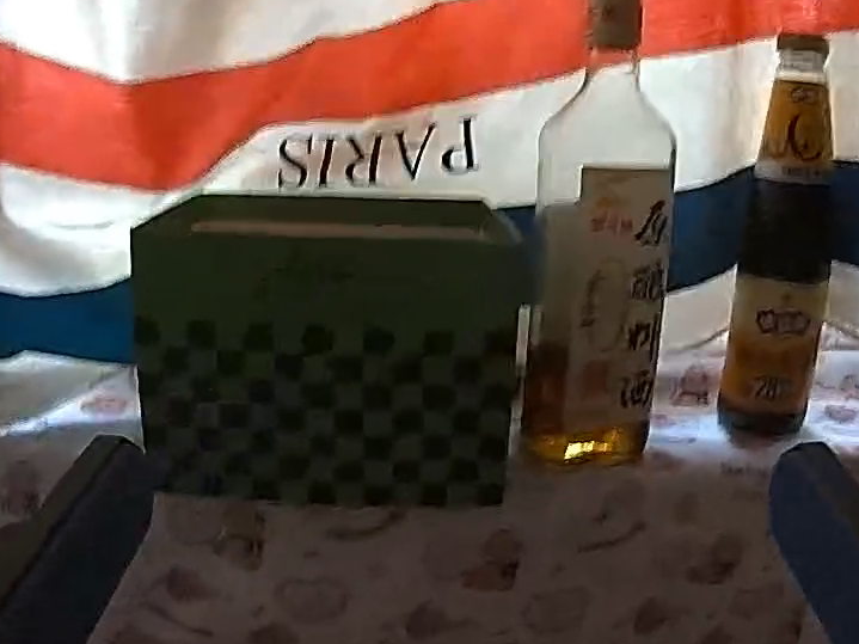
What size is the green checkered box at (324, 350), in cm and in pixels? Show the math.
Real size ≈ 17.3 cm
Edge pixels: (135, 346), (514, 355)
Apparent size = √((514 - 135)² + (355 - 346)²) = 379 px
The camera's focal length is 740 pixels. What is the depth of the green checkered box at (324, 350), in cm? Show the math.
Distance from the camera = focal length × real size / apparent size = 740 × 17.3 / 379 = 33.8 cm
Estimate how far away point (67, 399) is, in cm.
38.6
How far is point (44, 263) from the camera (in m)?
0.35
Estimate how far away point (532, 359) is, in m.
0.38
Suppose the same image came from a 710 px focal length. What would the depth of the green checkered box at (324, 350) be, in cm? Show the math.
Distance from the camera = focal length × real size / apparent size = 710 × 17.3 / 379 = 32.4 cm
